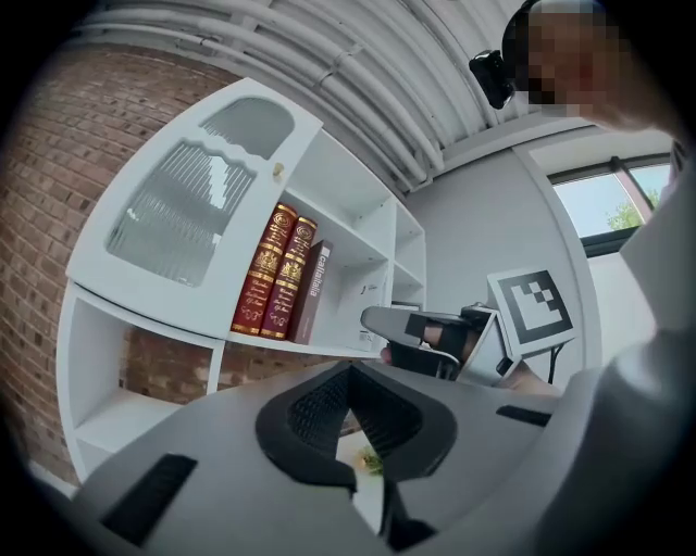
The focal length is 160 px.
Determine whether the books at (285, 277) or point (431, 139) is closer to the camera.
books at (285, 277)
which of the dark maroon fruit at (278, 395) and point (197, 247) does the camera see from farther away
not in the image
